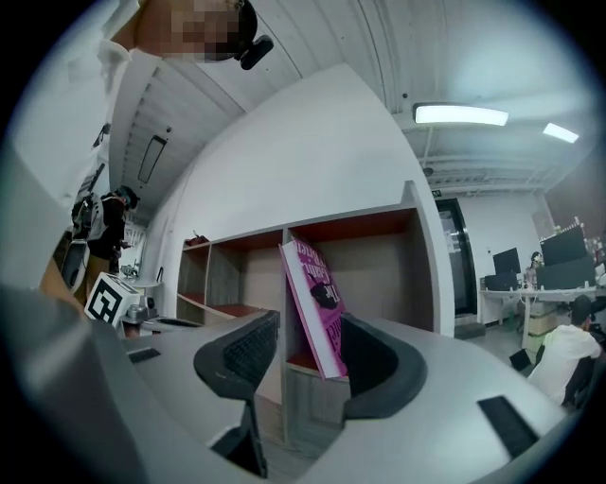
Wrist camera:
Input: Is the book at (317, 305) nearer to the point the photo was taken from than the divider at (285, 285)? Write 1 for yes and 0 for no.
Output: 1
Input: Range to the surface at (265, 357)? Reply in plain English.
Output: The distance from the camera to the surface at (265, 357) is 9 centimeters.
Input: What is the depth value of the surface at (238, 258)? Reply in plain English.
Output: Seen from the camera, the surface at (238, 258) lies at a depth of 52 centimeters.
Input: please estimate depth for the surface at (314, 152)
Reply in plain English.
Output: In this image, the depth of the surface at (314, 152) is roughly 51 centimeters.
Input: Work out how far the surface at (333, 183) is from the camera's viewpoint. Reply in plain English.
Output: The camera sees the surface at (333, 183) at a depth of 44 centimeters.
